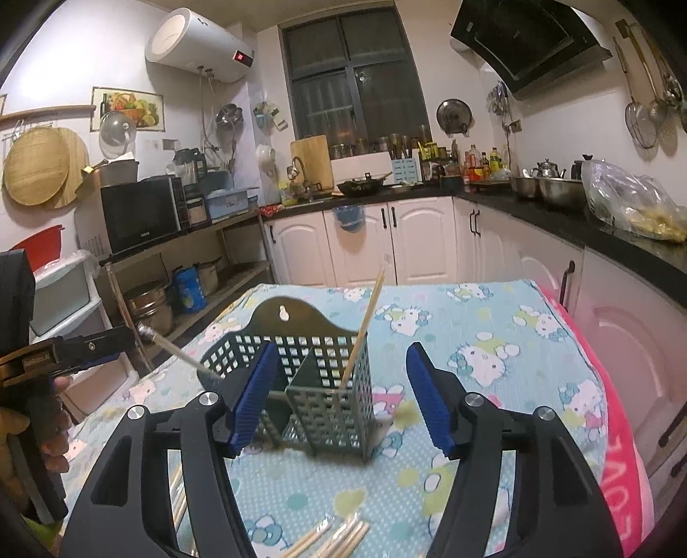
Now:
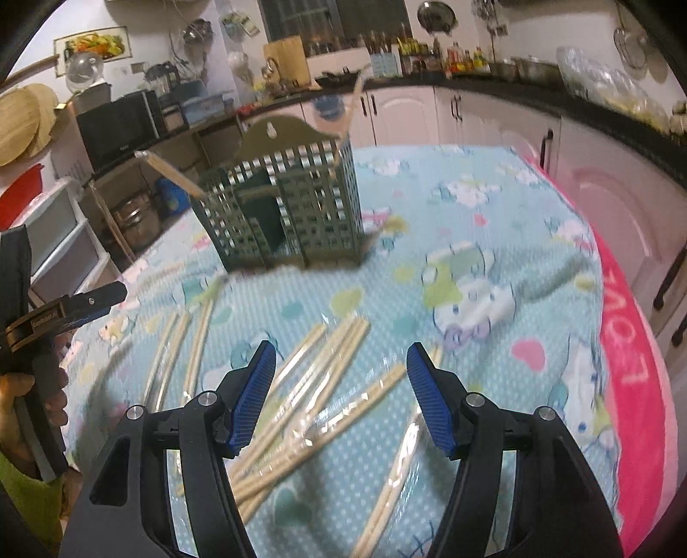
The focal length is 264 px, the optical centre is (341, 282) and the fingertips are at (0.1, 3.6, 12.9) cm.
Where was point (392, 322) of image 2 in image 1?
[390, 527]
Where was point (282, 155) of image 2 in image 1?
[295, 341]
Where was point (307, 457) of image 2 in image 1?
out of view
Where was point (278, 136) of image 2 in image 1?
[290, 320]
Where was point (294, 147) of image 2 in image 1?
[308, 337]
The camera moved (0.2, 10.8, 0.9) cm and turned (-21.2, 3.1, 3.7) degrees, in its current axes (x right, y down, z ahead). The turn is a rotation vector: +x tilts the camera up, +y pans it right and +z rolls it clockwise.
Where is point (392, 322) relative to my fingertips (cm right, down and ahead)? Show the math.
In image 1: (390, 527)
Lens distortion: too large to triangulate
Depth ≈ 21.0 cm
Right of the camera = (x − centre x) × depth / focal length = (392 − 341) × 21.0 / 264 = 4.1 cm
Down from the camera = (y − centre y) × depth / focal length = (322 − 282) × 21.0 / 264 = 3.2 cm
Offset = (right, down, depth) − fingertips = (4.1, 3.2, 21.0) − (0.1, 3.6, 12.9) = (4.0, -0.4, 8.1) cm
Would closing now pinch that exact spot? no
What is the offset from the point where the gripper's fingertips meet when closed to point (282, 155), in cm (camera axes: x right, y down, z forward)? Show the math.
In image 1: (295, 341)
Lens distortion: too large to triangulate
Depth ≈ 27.4 cm
Right of the camera ≈ -6.9 cm
Down from the camera ≈ -14.6 cm
Offset = (right, down, depth) − fingertips = (-6.9, -14.6, 27.4) − (0.1, 3.6, 12.9) = (-7.0, -18.2, 14.5) cm
Would closing now pinch that exact spot? no
